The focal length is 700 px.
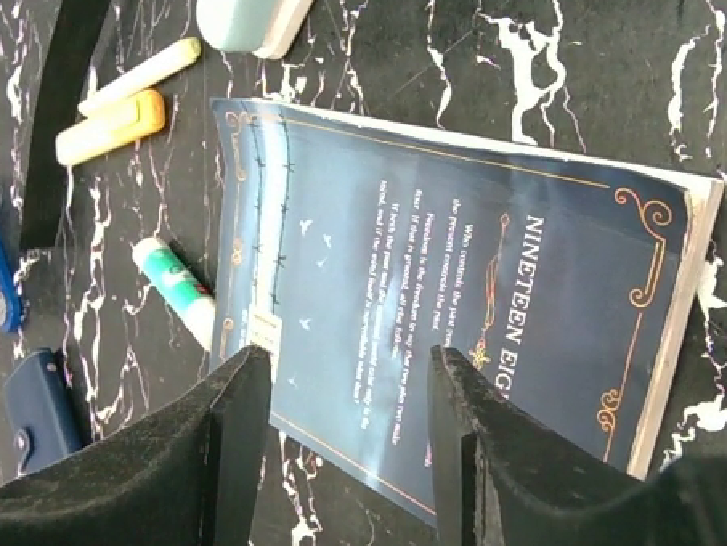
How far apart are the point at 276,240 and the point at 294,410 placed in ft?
0.248

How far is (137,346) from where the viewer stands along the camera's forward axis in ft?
1.421

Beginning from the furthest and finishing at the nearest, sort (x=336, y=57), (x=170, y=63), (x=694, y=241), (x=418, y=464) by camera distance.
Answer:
(x=170, y=63) → (x=336, y=57) → (x=418, y=464) → (x=694, y=241)

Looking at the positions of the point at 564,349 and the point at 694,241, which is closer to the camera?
the point at 694,241

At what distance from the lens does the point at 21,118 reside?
0.533m

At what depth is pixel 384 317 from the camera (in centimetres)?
26.5

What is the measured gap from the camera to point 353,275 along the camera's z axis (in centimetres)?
27.4

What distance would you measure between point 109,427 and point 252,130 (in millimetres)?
260

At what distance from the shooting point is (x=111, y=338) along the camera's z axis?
1.497 feet

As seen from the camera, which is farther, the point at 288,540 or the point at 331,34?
the point at 288,540

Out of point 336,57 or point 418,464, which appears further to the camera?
point 336,57

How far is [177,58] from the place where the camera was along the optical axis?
37.2cm

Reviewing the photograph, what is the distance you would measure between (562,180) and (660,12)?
0.200 feet

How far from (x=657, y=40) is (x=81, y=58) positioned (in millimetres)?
381

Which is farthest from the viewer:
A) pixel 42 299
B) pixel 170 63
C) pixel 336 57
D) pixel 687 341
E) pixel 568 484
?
pixel 42 299

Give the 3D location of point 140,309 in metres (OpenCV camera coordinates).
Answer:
(-0.136, 0.022, 0.429)

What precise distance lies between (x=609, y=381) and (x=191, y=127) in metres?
0.266

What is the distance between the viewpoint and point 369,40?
0.950 feet

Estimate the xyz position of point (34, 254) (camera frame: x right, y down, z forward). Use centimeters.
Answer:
(-24.8, -1.4, 53.0)

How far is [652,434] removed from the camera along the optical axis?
20.9 cm

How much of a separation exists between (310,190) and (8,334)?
0.402 m

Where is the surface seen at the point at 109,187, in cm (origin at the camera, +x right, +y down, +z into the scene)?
(-16.1, -5.4, 44.5)

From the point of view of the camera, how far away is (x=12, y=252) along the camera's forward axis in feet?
1.844
